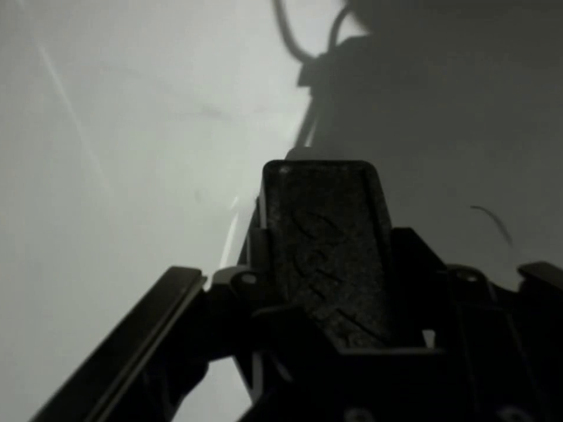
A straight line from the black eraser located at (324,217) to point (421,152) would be 12.3 centimetres long.
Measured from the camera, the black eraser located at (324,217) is 16.1 centimetres away.
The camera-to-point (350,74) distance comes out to 26.7 centimetres.
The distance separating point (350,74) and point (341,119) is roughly 3.1 centimetres.
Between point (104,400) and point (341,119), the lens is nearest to point (104,400).
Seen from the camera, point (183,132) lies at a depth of 24.9 centimetres.
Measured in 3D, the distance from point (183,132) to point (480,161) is 17.4 centimetres.
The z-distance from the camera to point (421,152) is 25.8 centimetres.
